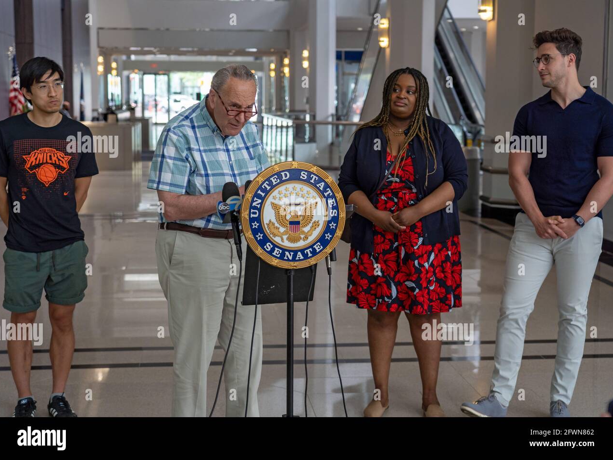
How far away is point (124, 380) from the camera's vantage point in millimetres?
3593

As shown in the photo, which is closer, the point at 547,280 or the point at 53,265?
the point at 53,265

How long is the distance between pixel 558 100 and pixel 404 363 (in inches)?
61.8

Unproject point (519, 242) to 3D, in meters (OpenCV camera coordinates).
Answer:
(0.86, 0.05, 3.07)

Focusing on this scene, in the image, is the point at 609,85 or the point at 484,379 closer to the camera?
the point at 484,379

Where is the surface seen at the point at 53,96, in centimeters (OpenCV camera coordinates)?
(-94, -49, 279)

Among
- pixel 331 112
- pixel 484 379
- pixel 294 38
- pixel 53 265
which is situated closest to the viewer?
pixel 53 265

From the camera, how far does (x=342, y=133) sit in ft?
47.3

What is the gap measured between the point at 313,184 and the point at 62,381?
1652mm

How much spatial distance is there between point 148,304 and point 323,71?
14.1 meters

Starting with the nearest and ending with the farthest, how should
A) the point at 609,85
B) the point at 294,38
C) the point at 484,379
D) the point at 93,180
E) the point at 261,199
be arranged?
the point at 261,199, the point at 484,379, the point at 609,85, the point at 93,180, the point at 294,38

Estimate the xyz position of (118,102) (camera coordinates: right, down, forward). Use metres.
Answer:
(-8.18, -5.55, 32.99)

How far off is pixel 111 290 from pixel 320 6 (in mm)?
14132

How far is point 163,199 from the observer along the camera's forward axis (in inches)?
91.0

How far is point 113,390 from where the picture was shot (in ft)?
11.3

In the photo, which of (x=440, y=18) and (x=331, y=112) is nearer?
(x=440, y=18)

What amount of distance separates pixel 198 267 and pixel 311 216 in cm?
49

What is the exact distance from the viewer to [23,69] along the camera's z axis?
281 centimetres

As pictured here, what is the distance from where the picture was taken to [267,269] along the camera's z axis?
212cm

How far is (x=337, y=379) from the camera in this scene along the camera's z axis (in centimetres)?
361

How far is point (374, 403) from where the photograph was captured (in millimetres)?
3158

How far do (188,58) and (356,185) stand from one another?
35423mm

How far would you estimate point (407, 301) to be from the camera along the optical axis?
9.82ft
